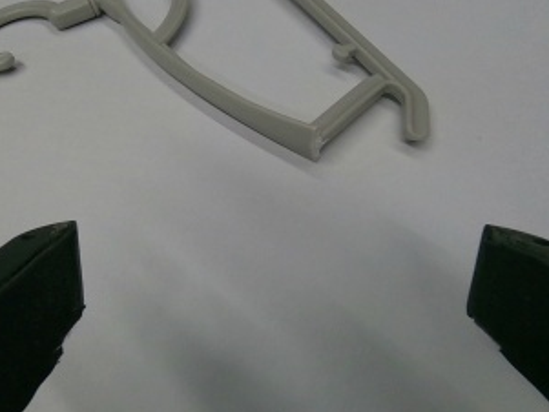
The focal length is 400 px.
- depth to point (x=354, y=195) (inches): 6.2
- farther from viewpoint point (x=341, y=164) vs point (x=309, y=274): point (x=341, y=164)
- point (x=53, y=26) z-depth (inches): 8.8
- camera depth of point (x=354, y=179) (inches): 6.4
